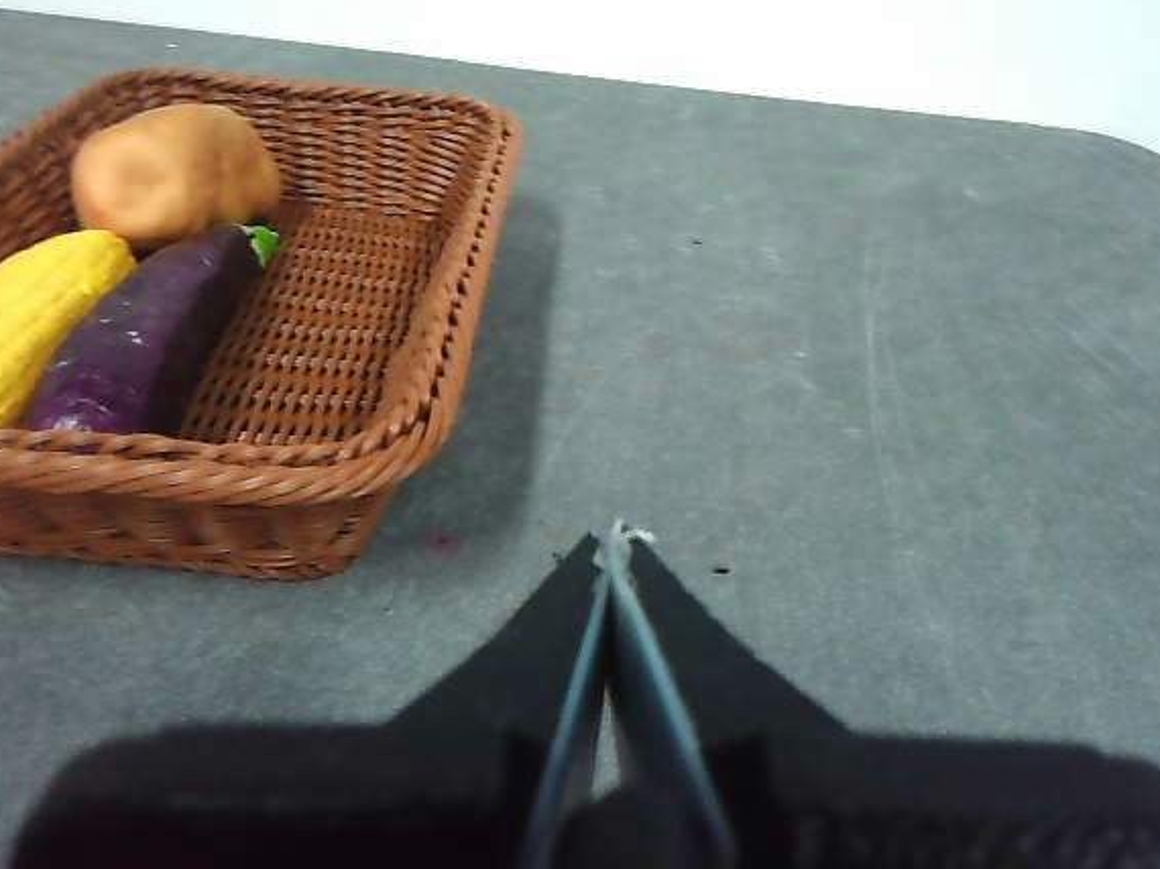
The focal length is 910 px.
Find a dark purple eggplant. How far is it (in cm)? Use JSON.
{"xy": [123, 371], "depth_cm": 26.7}
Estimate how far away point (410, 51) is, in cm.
72.1
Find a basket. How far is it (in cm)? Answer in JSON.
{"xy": [330, 389], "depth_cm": 33.6}
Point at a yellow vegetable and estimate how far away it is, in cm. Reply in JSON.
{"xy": [19, 310], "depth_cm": 28.3}
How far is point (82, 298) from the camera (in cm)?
30.4
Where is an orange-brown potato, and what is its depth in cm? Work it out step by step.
Location: (167, 171)
Opposite edges: (74, 201), (263, 146)
Size in the image = sqrt((263 - 74)^2 + (201 - 146)^2) = 197 px
True size: about 8.0 cm
Distance = focal length * true size / size in the image = 910 * 8.0 / 197 = 37.0 cm
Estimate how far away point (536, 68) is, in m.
0.725
